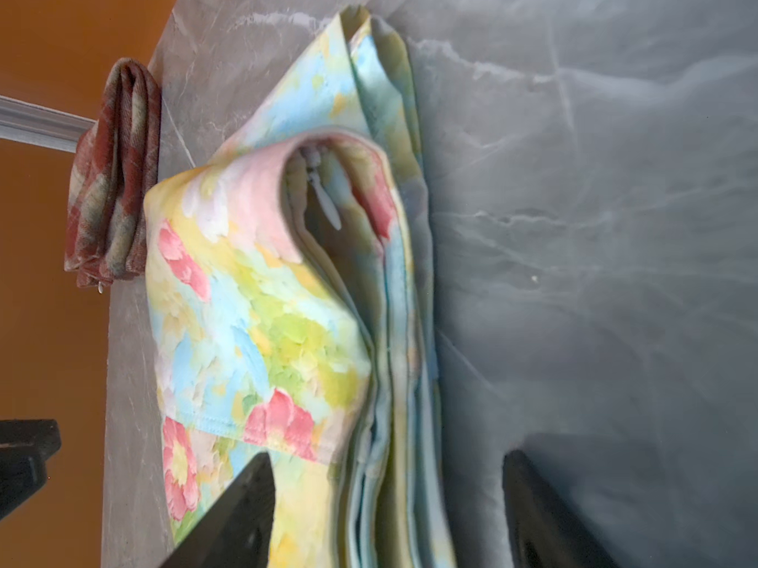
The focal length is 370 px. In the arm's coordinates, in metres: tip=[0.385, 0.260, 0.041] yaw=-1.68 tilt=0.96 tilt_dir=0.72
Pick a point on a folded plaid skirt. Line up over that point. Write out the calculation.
Folded plaid skirt: pixel (115, 180)
Where the gripper would land: (425, 453)
Error right in the picture ≈ -0.386 m
Error up in the picture ≈ 0.161 m
Picture right, in the arm's axes = (cos(yaw), sin(yaw)) = (cos(-1.68), sin(-1.68)) = (-0.109, -0.994)
Picture up, in the arm's axes = (-sin(yaw), cos(yaw)) = (0.994, -0.109)
Move = error right × picture right + error up × picture up = -0.386 × (-0.109, -0.994) + 0.161 × (0.994, -0.109) = (0.202, 0.366) m
Goal = tip + move = (0.385, 0.260) + (0.202, 0.366) = (0.587, 0.626) m
Distance to move = √(0.202² + 0.366²) = 0.418 m
Lined up before moving (within 0.02 m)? 0.418 ≥ 0.02, so no
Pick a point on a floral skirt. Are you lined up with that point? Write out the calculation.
Floral skirt: pixel (260, 311)
Where the gripper would land: (425, 453)
Error right in the picture ≈ -0.057 m
Error up in the picture ≈ 0.038 m
Picture right, in the arm's axes = (cos(yaw), sin(yaw)) = (cos(-1.68), sin(-1.68)) = (-0.109, -0.994)
Picture up, in the arm's axes = (-sin(yaw), cos(yaw)) = (0.994, -0.109)
Move = error right × picture right + error up × picture up = -0.057 × (-0.109, -0.994) + 0.038 × (0.994, -0.109) = (0.044, 0.053) m
Goal = tip + move = (0.385, 0.260) + (0.044, 0.053) = (0.429, 0.313) m
Distance to move = √(0.044² + 0.053²) = 0.069 m
Lined up (within 0.02 m)? 0.069 ≥ 0.02, so no
